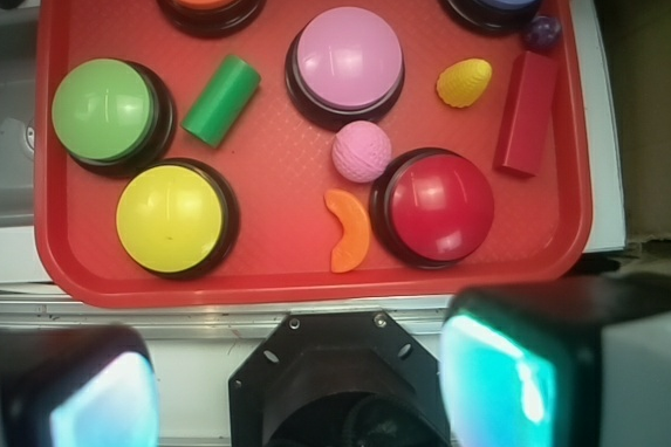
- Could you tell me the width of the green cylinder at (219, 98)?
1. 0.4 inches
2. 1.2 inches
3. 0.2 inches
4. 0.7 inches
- 2
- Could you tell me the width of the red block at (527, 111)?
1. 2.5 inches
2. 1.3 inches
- 2
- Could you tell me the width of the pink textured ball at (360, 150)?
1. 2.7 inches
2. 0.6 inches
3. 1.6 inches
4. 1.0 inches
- 3
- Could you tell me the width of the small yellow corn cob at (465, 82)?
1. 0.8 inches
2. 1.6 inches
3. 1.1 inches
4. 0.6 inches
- 2
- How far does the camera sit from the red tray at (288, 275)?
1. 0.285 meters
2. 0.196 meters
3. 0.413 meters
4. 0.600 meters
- 1
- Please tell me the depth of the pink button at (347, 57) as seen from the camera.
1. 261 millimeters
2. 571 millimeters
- 1
